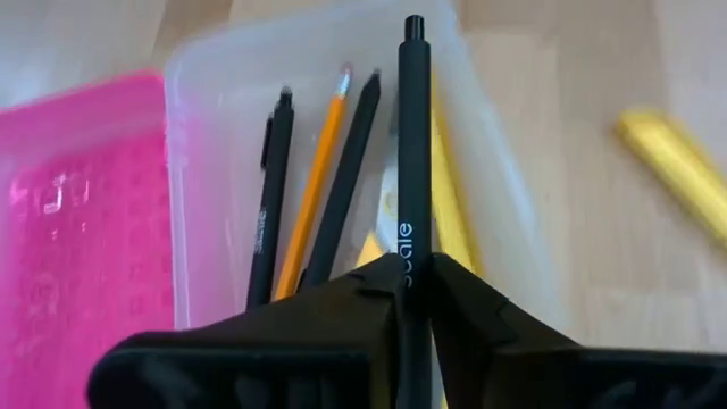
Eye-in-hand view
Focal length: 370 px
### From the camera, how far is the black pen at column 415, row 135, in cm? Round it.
10 centimeters

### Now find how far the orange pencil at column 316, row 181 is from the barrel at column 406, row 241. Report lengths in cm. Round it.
8 centimeters

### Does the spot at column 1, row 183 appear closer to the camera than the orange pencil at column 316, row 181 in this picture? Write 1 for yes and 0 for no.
0

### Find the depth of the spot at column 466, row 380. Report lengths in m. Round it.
0.06 meters

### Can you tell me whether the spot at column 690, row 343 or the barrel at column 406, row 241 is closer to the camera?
The barrel at column 406, row 241

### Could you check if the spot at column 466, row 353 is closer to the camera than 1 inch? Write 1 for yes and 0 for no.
0

